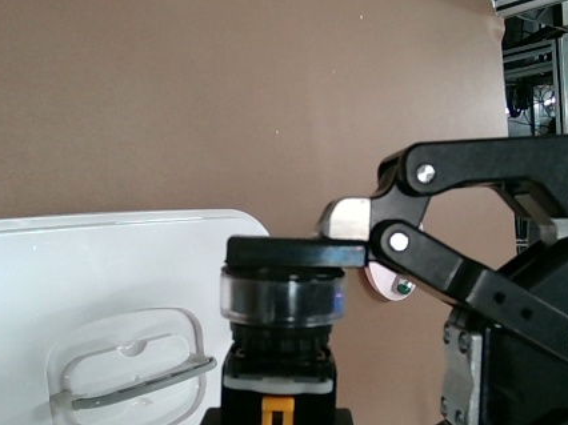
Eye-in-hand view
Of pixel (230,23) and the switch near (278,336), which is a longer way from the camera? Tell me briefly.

Ranking pixel (230,23) and the switch near (278,336) by depth, the farther comes out as pixel (230,23).

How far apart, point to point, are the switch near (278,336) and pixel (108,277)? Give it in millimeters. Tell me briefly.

The real-world distance between the switch near (278,336) and pixel (108,277) is approximately 268 mm.

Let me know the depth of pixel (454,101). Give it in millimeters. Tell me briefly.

From the lens, pixel (454,101) is about 1095 mm away.

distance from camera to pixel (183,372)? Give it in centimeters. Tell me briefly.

From the viewpoint of this photo, pixel (183,372) is 36.0 cm away.

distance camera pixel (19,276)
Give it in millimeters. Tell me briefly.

The estimated depth of pixel (19,276) from the camera is 323 mm.

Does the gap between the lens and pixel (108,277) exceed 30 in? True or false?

false

